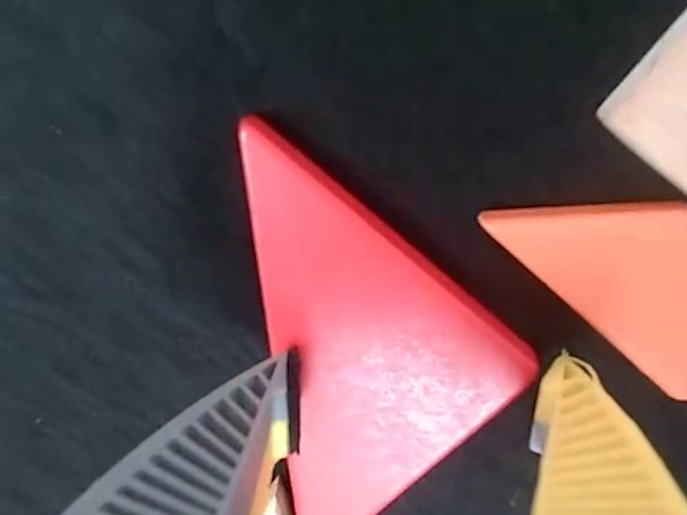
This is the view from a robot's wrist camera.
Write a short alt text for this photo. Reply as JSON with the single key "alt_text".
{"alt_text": "Close-up of a gripper's ribbed fingers on either side of a red triangular piece on a dark surface, with an orange piece and a pale piece at the right."}

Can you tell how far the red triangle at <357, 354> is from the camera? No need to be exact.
Approx. 0.12 m

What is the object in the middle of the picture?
It is a flat, pinkish-red triangular piece.

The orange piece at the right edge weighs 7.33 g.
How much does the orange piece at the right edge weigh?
The orange piece weighs 7.33 g.

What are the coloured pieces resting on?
A dark surface.

